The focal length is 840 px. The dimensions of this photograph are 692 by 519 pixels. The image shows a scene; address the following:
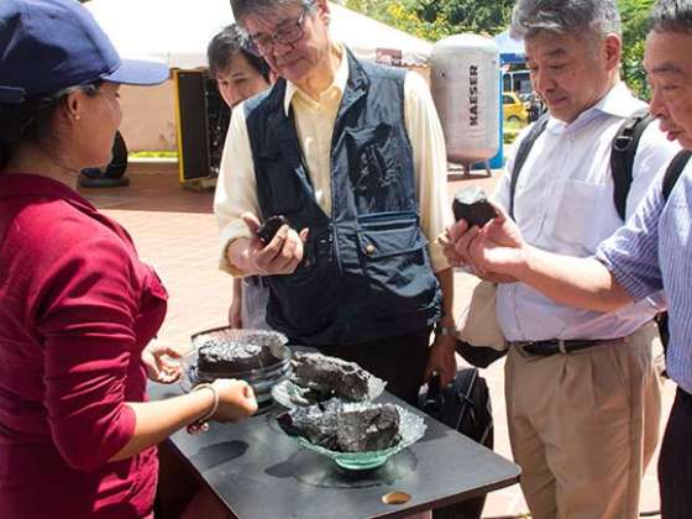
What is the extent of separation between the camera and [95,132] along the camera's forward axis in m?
1.58

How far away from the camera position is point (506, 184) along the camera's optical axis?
2.49m

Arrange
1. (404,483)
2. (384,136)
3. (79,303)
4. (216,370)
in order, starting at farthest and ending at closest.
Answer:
(384,136) → (216,370) → (404,483) → (79,303)

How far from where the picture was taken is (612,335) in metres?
2.21

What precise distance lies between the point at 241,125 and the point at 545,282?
107 centimetres

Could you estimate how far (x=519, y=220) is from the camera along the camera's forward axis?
234cm

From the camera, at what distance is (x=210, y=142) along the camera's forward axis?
43.1ft

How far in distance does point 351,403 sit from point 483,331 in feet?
2.31

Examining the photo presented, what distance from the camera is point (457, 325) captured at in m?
2.70

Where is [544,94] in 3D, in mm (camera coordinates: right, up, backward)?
(528, 439, -2215)

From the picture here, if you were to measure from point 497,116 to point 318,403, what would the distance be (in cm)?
1119

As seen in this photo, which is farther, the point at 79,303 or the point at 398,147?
the point at 398,147

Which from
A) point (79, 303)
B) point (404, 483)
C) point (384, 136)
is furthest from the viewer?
point (384, 136)

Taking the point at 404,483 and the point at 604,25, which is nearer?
the point at 404,483

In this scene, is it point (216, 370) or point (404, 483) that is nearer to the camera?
point (404, 483)

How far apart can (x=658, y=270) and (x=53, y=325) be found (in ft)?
4.32

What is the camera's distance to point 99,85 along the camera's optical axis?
1554 millimetres

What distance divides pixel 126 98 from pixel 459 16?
2347cm

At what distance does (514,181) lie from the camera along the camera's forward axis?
2.43m

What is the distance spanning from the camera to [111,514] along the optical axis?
1.59 m

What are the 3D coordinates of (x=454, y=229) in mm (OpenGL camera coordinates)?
(268, 75, -2070)

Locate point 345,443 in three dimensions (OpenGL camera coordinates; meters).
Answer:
(0.00, -0.36, -1.64)

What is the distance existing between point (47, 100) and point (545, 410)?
1.50 meters
